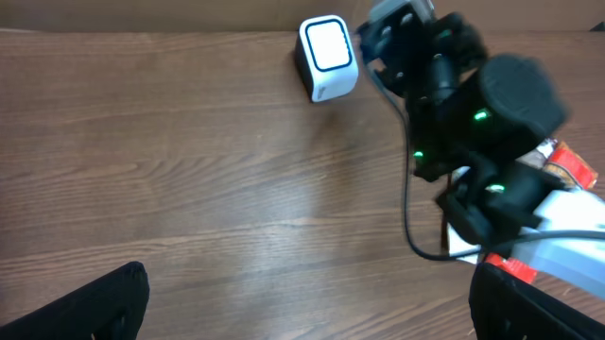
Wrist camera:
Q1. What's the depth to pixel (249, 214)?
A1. 49.5 cm.

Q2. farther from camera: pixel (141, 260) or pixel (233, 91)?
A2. Pixel (233, 91).

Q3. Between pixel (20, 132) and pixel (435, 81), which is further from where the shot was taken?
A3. Pixel (20, 132).

